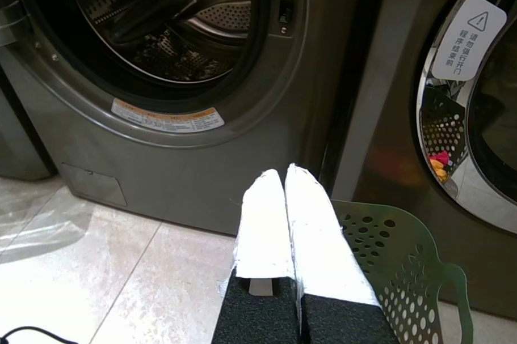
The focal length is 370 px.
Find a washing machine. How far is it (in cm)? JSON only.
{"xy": [479, 143], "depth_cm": 52.8}
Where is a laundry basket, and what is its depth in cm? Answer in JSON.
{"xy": [389, 238], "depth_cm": 67.8}
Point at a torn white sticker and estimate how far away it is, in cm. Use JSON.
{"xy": [479, 20], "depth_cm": 41.7}
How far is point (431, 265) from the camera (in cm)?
58.8
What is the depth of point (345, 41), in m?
0.54
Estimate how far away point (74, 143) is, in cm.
85.2
